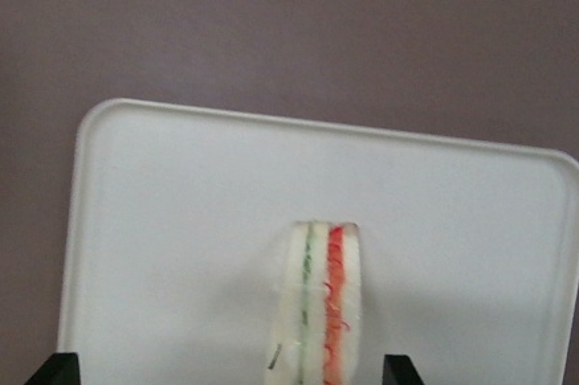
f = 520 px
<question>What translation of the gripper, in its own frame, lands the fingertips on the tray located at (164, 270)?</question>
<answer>69 mm left, 41 mm down and 223 mm forward</answer>
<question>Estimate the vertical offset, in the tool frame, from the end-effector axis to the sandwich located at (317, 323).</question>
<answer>68 mm down</answer>
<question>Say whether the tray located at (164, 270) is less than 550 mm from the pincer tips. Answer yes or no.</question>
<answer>Yes</answer>
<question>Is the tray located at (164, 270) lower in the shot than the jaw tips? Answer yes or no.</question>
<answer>No</answer>
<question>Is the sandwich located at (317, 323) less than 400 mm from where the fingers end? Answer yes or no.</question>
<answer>Yes</answer>
